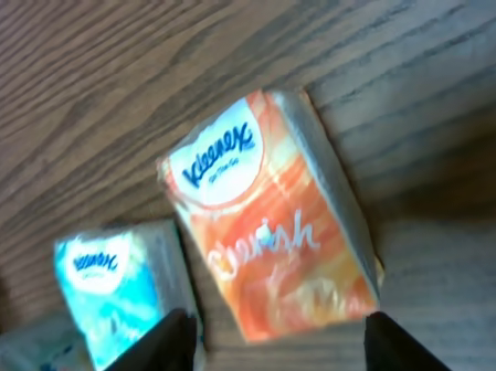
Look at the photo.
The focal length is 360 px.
The physical width of the pack comes out to 5.5 centimetres.
